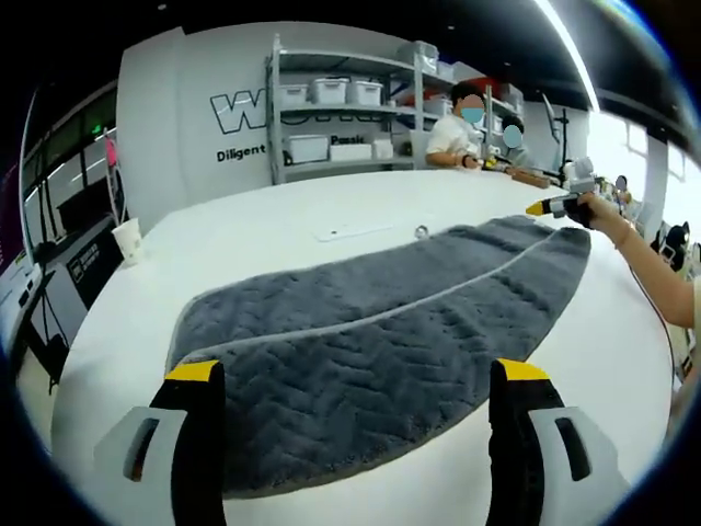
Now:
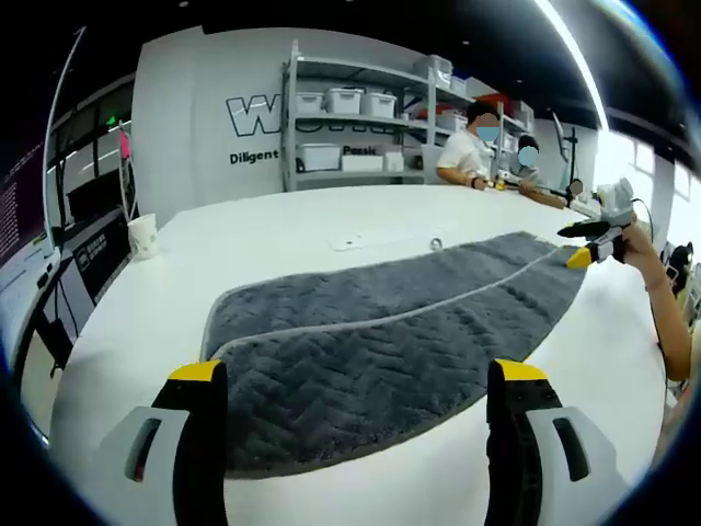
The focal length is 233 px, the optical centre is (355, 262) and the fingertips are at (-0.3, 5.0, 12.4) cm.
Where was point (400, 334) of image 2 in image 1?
[371, 341]
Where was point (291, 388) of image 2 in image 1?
[245, 407]
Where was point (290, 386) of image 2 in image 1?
[244, 405]
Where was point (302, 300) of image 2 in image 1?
[267, 304]
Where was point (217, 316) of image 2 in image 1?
[184, 324]
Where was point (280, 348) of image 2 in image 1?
[236, 360]
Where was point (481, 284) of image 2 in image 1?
[471, 275]
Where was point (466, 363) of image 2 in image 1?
[449, 374]
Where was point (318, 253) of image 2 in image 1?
[301, 246]
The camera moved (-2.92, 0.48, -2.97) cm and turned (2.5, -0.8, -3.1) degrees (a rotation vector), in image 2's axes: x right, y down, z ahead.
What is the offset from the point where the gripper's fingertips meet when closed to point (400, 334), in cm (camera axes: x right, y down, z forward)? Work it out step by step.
In image 1: (371, 341)
Lens distortion: small
Without the rotation = (371, 341) rotated by (-2.5, 0.8, 3.1) degrees = (370, 353)
Parallax in x = 370 - 400 = -30 px
Pixels from centre = 370 - 355 = 15 px
Depth = (focal length * move right - pixels from centre * move ahead) / parallax = (233 * (-2.92) - 15 * (-2.97)) / (-30) = (-680.36 - (-44.55)) / (-30) = -635.81 / (-30) = 21.2 cm
Right of the camera: about 4.3 cm
Down from the camera: about 6.8 cm
From the fingertips = (right, down, depth) - fingertips = (4.3, 6.8, 21.2) - (-0.3, 5.0, 12.4) = (4.6, 1.8, 8.8) cm
Between the fingers? no
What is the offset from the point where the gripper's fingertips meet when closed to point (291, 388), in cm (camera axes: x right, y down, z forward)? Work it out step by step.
In image 1: (245, 407)
Lens distortion: too large to triangulate
Estimated depth: about 14.3 cm
Right of the camera: about -4.5 cm
Down from the camera: about 8.9 cm
From the fingertips = (right, down, depth) - fingertips = (-4.5, 8.9, 14.3) - (-0.3, 5.0, 12.4) = (-4.2, 3.9, 1.9) cm
Between the fingers? no
